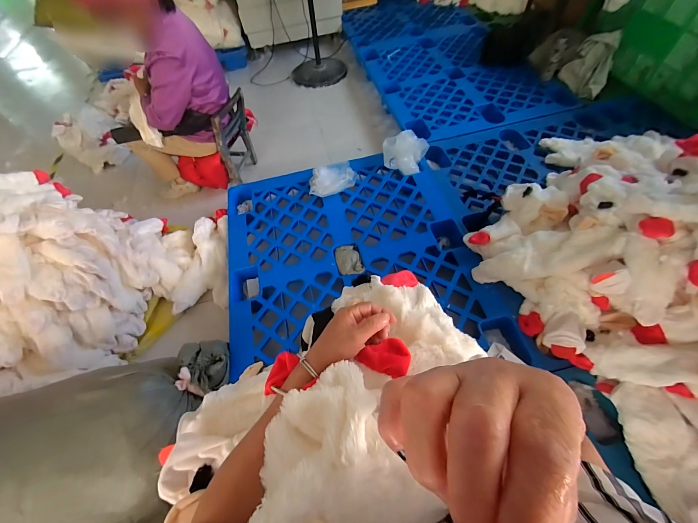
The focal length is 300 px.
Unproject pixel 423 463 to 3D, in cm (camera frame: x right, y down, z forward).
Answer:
(3.0, 8.0, 11.8)

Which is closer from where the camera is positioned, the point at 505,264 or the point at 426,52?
the point at 505,264

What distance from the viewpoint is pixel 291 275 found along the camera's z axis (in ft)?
4.023

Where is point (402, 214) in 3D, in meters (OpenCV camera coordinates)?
(0.240, -0.211, 1.350)

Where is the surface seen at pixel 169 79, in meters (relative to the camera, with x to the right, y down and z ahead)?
(-0.696, -0.708, 1.163)

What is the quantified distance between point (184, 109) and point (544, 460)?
156.4 cm

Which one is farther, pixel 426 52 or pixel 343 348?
pixel 426 52

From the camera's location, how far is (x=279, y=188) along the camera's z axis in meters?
1.494

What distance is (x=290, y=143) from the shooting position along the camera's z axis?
209.9cm

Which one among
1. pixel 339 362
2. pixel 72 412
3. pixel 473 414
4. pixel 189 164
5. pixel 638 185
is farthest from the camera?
pixel 189 164

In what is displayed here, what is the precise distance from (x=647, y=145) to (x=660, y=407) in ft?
4.510

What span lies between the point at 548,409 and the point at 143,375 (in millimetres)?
1032

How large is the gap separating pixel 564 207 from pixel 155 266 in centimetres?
168.8

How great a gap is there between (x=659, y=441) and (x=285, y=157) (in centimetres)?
215.0

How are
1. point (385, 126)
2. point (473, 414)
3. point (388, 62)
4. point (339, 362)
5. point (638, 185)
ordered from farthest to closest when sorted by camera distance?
point (388, 62) > point (385, 126) > point (638, 185) > point (339, 362) > point (473, 414)

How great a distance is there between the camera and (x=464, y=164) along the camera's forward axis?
155.4 cm

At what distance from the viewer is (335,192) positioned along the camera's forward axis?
4.611 feet

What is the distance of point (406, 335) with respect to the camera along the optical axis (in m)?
0.487

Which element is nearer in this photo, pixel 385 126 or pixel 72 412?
pixel 72 412

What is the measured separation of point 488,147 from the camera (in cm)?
163.0

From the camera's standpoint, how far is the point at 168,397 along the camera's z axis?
0.855 metres

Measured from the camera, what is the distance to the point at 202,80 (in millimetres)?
1250

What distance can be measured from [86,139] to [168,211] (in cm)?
73.3
